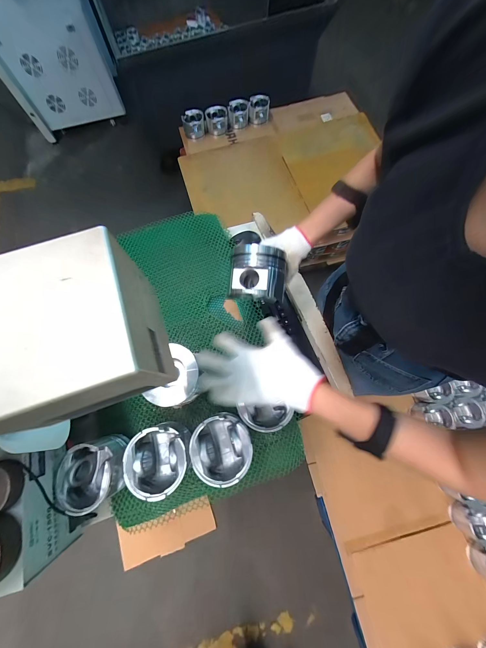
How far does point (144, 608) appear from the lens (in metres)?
1.102

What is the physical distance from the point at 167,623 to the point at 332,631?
70.3 cm

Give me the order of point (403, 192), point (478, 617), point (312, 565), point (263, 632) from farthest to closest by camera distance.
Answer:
point (312, 565) > point (263, 632) > point (478, 617) > point (403, 192)

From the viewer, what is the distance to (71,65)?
1.443 metres

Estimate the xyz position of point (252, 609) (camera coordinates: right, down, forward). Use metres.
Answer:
(0.036, 1.204, 1.078)

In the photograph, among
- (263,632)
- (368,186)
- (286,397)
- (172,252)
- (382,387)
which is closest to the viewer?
(286,397)

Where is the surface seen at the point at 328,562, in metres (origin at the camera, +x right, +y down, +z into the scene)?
(0.390, 1.089, 1.176)

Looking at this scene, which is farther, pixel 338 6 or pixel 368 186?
pixel 338 6

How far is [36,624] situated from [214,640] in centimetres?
86.0

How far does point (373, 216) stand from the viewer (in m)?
0.267

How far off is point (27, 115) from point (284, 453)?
270.8cm

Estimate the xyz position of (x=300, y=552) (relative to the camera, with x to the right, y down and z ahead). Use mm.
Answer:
(267, 1072, 1202)

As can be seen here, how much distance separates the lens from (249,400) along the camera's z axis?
0.376 m

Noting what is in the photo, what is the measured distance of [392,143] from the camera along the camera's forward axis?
0.776 ft

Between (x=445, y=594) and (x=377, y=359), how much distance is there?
1046 millimetres

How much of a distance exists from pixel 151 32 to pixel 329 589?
3085mm

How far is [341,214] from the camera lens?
0.460 metres

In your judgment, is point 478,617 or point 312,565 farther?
point 312,565

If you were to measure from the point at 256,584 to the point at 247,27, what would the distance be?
2.502 m

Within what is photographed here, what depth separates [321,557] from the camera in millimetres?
1185

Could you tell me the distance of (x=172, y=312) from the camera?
604 mm

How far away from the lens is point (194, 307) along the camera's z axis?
0.605m

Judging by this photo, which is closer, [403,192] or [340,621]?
[403,192]
